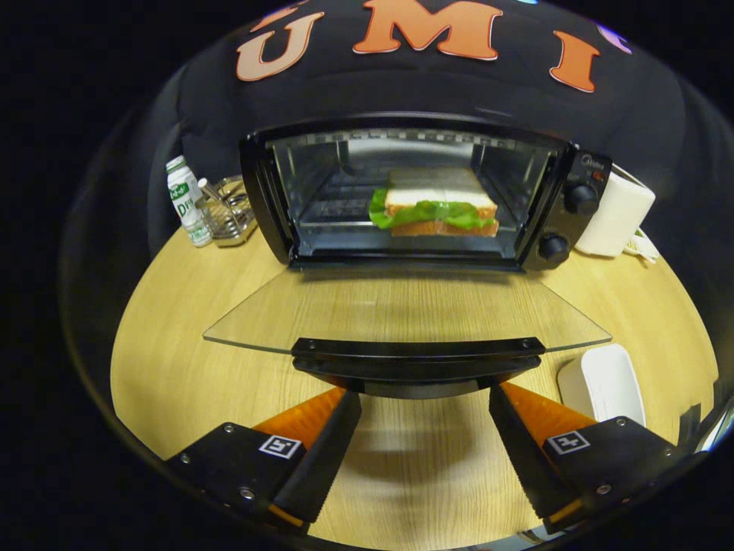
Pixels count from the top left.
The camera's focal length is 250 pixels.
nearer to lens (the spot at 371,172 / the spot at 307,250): the spot at 307,250
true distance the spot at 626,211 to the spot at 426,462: 0.409 metres
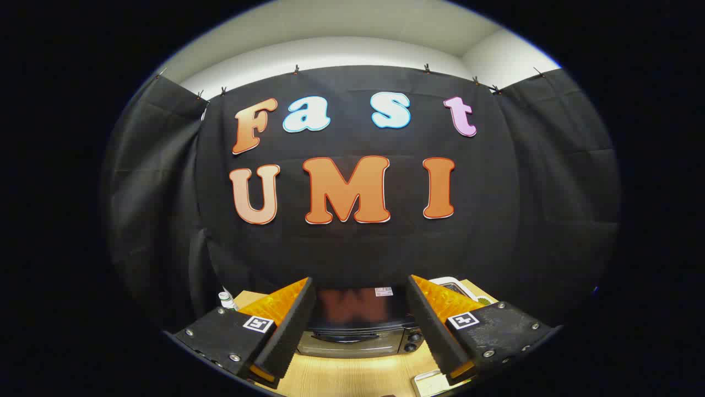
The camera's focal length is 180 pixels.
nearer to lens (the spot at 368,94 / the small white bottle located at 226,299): the small white bottle located at 226,299
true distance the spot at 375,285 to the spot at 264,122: 1.011 metres
